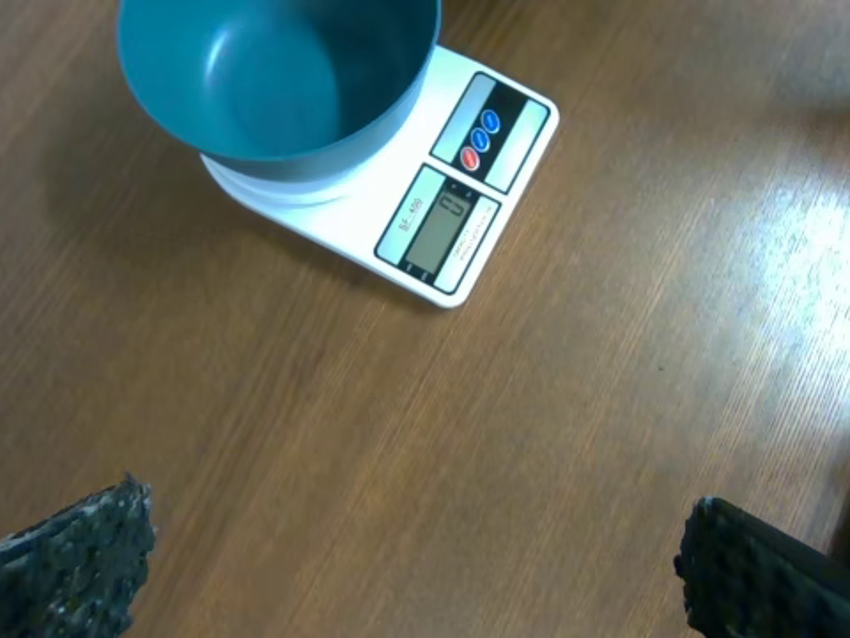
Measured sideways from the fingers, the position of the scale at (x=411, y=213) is 1 centimeter left.
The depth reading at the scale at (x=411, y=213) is 35 centimeters.
